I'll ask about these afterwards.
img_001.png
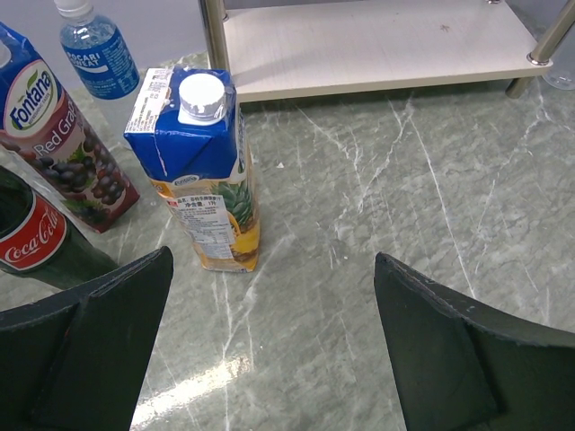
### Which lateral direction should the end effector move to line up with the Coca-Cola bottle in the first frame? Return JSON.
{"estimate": "left"}

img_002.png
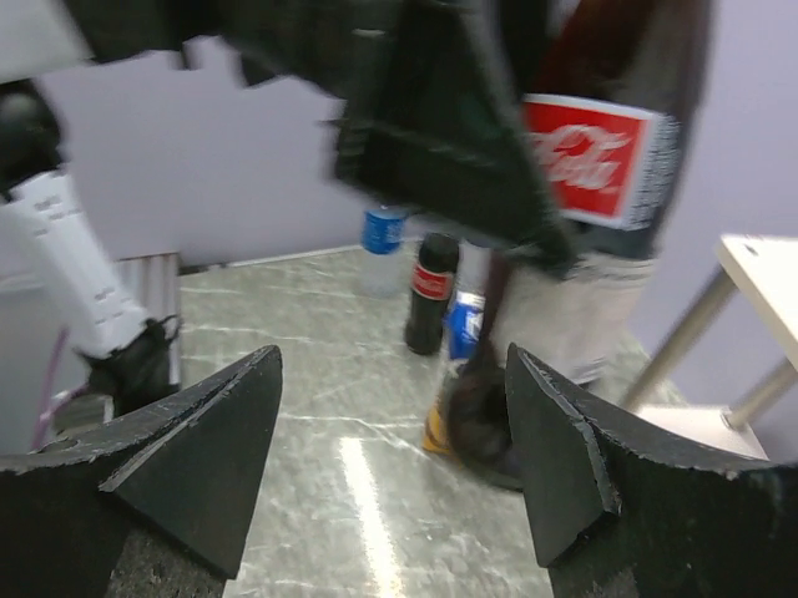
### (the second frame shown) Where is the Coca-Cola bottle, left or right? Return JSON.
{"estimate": "right"}

